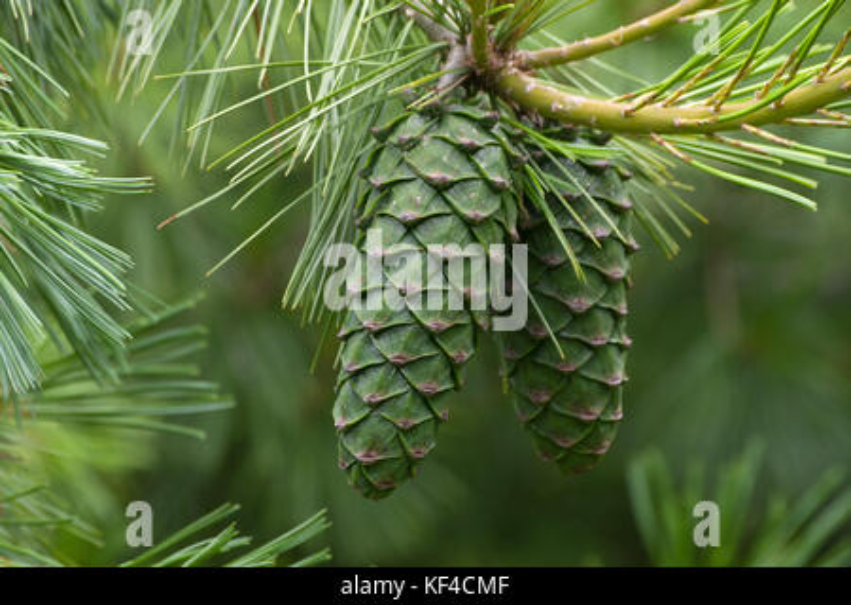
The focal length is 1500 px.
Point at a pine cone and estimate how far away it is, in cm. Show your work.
Pixel: (413, 341)
Edge pixels: (371, 496), (458, 106)
Apparent size = √((458 − 371)² + (496 − 106)²) = 400 px
Actual size ≈ 10.8 cm
Distance from the camera = focal length × actual size ÷ apparent size = 1500 × 10.8 ÷ 400 = 40.5 cm
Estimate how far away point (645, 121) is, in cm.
40.1
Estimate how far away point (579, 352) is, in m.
0.432
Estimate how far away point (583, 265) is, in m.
0.429
